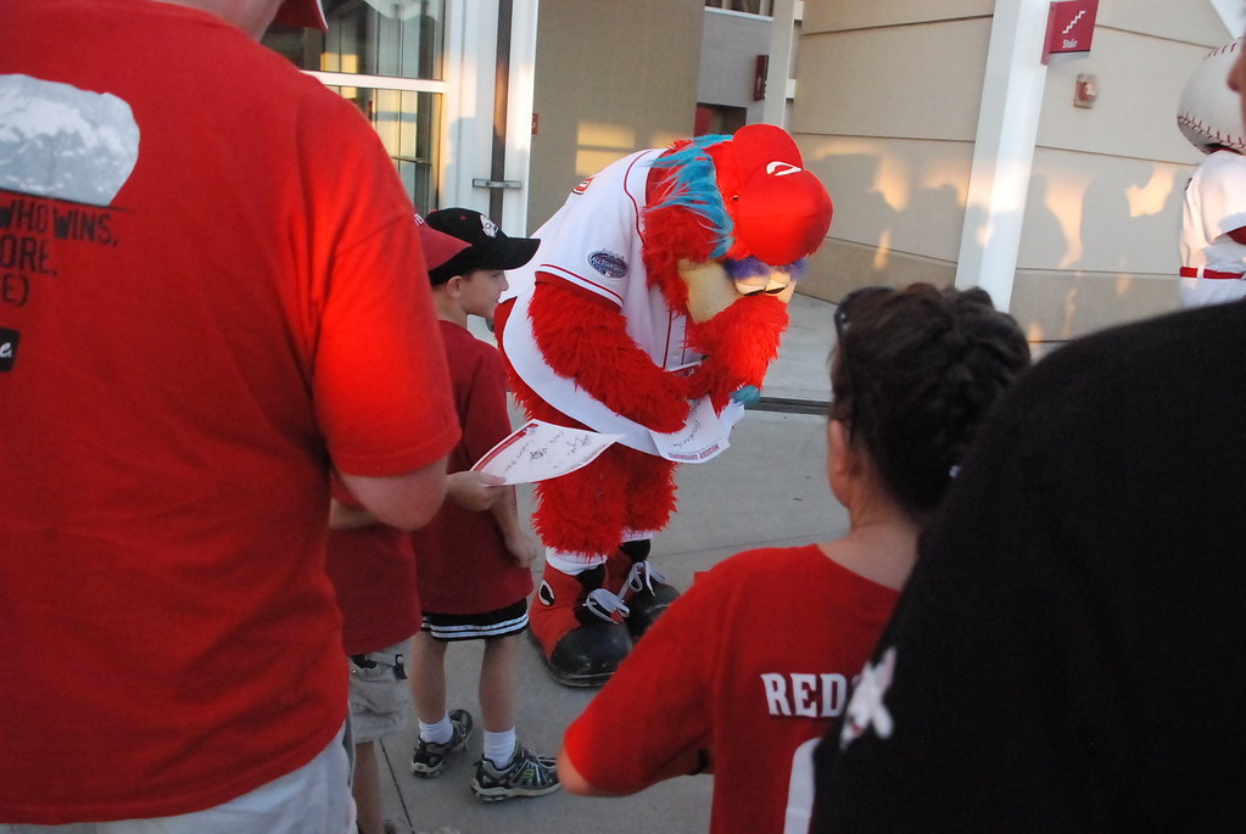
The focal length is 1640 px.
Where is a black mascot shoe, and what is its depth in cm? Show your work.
Location: (579, 627)
Endpoints: (559, 570), (597, 684)
Span in pixels = √((597 - 559)² + (684 - 570)²) = 120 px
Actual span ≈ 29.5 cm
Depth = focal length · actual span / span in pixels = 1640 · 29.5 / 120 = 403.2 cm
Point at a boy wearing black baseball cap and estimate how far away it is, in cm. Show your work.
Location: (475, 537)
Endpoints: (470, 213), (480, 795)
Span in pixels = √((480 - 470)² + (795 - 213)²) = 582 px
Actual span ≈ 118.3 cm
Depth = focal length · actual span / span in pixels = 1640 · 118.3 / 582 = 333.4 cm
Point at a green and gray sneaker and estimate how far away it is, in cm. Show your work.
Location: (515, 777)
Endpoints: (471, 783), (556, 771)
Span in pixels = √((556 - 471)² + (783 - 771)²) = 86 px
Actual span ≈ 18.2 cm
Depth = focal length · actual span / span in pixels = 1640 · 18.2 / 86 = 347.1 cm
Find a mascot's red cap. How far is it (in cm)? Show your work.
Location: (771, 196)
Endpoints: (741, 128), (799, 259)
Span in pixels = √((799 - 741)² + (259 - 128)²) = 143 px
Actual span ≈ 31.5 cm
Depth = focal length · actual span / span in pixels = 1640 · 31.5 / 143 = 361.3 cm
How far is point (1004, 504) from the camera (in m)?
1.786
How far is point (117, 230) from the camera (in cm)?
217.6
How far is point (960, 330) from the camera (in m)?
2.329
